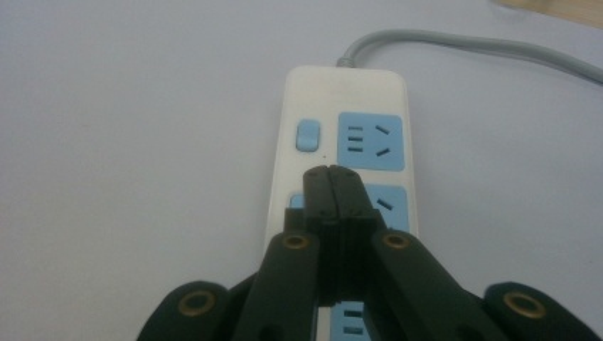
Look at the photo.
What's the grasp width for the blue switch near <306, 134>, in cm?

About 1.2 cm.

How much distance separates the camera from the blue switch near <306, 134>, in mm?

About 166 mm.

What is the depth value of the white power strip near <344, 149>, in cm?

About 16.3 cm.

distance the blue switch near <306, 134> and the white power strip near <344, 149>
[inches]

About 0.9 in.

